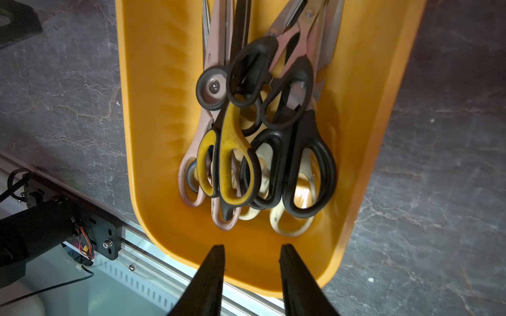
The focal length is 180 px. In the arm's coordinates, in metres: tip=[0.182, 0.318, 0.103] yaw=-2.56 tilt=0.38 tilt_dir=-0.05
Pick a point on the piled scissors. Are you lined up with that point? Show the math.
Piled scissors: pixel (222, 172)
Where the gripper would land: (268, 213)
Offset right in the image ≈ -0.040 m
Offset up in the image ≈ 0.025 m
Image right, in the arm's axes = (cos(yaw), sin(yaw)) = (cos(-2.56), sin(-2.56)) = (-0.836, -0.549)
Image up, in the arm's axes = (-sin(yaw), cos(yaw)) = (0.549, -0.836)
Move = offset right × image right + offset up × image up = -0.040 × (-0.836, -0.549) + 0.025 × (0.549, -0.836) = (0.047, 0.001) m
New position = tip + move = (0.182, 0.318) + (0.047, 0.001) = (0.229, 0.319) m
Distance to move = √(0.047² + 0.001²) = 0.047 m
Lined up (within 0.02 m)? 0.047 ≥ 0.02, so no
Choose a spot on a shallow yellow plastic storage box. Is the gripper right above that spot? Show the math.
Shallow yellow plastic storage box: pixel (159, 26)
Where the gripper would land: (268, 213)
Offset right in the image ≈ -0.089 m
Offset up in the image ≈ 0.128 m
Image right, in the arm's axes = (cos(yaw), sin(yaw)) = (cos(-2.56), sin(-2.56)) = (-0.836, -0.549)
Image up, in the arm's axes = (-sin(yaw), cos(yaw)) = (0.549, -0.836)
Move = offset right × image right + offset up × image up = -0.089 × (-0.836, -0.549) + 0.128 × (0.549, -0.836) = (0.145, -0.058) m
New position = tip + move = (0.182, 0.318) + (0.145, -0.058) = (0.327, 0.260) m
Distance to move = √(0.145² + (-0.058)²) = 0.156 m
Lined up (within 0.02 m)? 0.156 ≥ 0.02, so no
